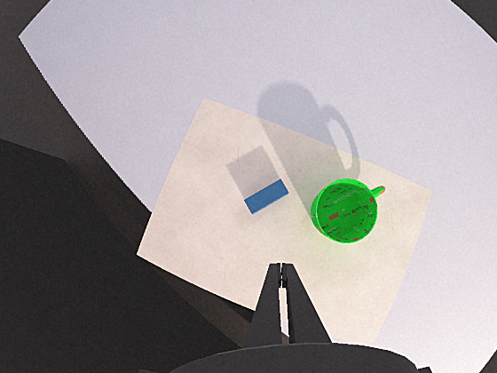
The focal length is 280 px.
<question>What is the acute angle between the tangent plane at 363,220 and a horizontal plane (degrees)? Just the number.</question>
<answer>87</answer>
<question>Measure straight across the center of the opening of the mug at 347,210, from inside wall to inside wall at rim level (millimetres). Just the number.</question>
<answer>87</answer>
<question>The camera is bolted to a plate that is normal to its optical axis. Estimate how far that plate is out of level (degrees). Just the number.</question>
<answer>8</answer>
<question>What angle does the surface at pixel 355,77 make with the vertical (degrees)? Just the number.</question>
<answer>90</answer>
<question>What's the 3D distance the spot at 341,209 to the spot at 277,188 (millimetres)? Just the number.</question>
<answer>113</answer>
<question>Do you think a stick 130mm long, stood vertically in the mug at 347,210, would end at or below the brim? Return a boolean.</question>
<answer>false</answer>
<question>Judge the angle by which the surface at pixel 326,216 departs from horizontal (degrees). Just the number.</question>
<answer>0</answer>
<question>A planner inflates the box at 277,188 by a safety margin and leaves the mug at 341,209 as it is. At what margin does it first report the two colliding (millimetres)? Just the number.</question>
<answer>40</answer>
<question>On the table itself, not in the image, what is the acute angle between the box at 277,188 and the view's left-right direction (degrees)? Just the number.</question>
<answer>30</answer>
